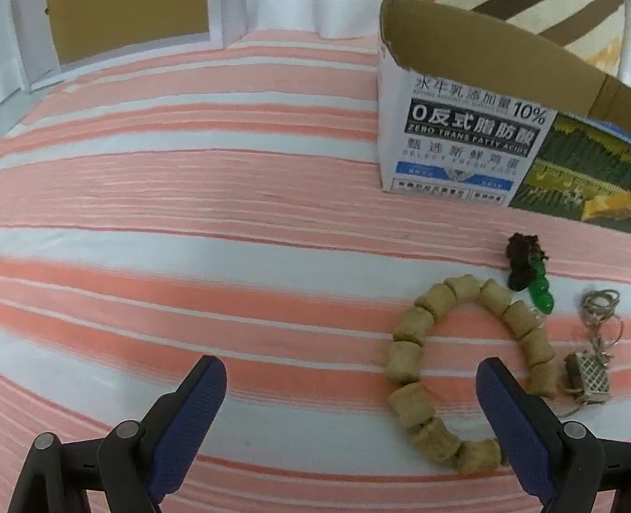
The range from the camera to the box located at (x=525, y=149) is 15.8 centimetres.
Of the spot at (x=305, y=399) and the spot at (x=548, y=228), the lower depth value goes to the spot at (x=305, y=399).
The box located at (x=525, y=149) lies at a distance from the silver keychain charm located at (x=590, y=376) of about 13.0 centimetres.
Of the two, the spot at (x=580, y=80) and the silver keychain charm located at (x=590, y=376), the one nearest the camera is the silver keychain charm located at (x=590, y=376).
